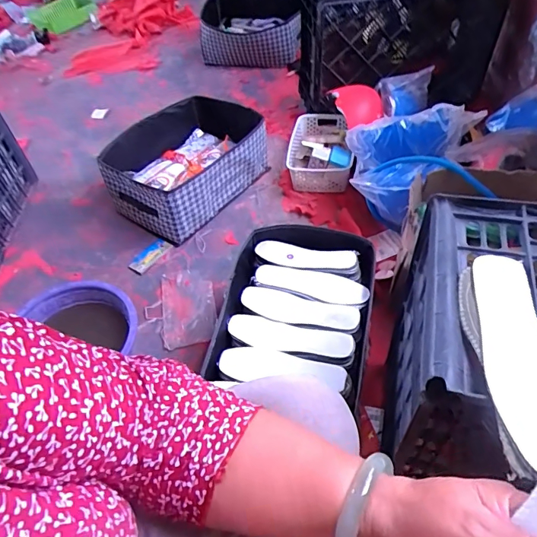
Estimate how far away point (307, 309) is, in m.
0.840
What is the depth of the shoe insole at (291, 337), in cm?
79.7
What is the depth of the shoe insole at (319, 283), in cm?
90.2
